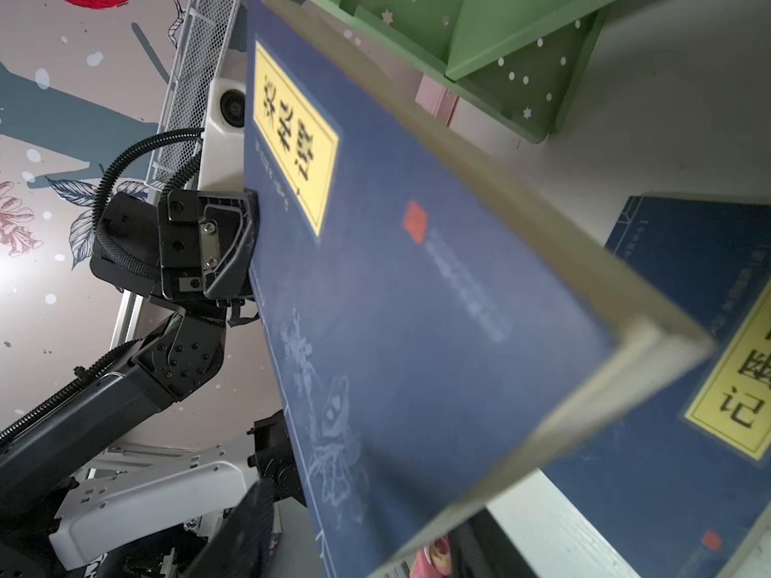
**With col = 1 - int(2 * x / width), which index would the navy book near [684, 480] get, column 0 or column 1?**
column 0

**Sideways bump of the navy book with the gripper: trailing edge is left or right, camera view?**
left

